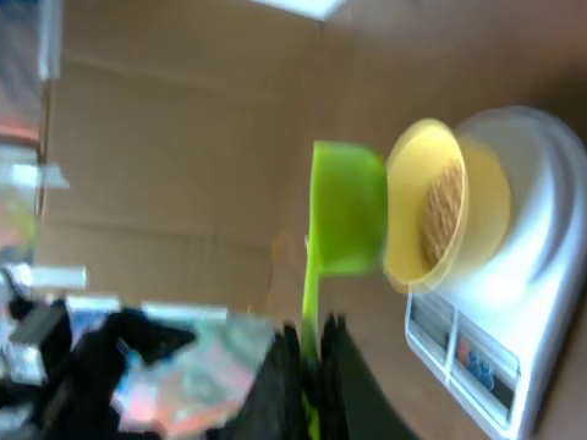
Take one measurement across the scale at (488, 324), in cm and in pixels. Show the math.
True span ≈ 22.4 cm
Edges: (463, 406), (546, 115)
Apparent span = √((546 − 463)² + (406 − 115)²) = 303 px
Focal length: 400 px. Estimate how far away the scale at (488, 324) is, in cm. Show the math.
Depth = focal length × true span ÷ apparent span = 400 × 22.4 ÷ 303 = 29.6 cm
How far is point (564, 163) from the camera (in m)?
0.24
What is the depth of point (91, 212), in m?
0.99
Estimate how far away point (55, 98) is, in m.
0.92
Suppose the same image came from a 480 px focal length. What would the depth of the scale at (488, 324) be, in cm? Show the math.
Depth = focal length × true span ÷ apparent span = 480 × 22.4 ÷ 303 = 35.5 cm
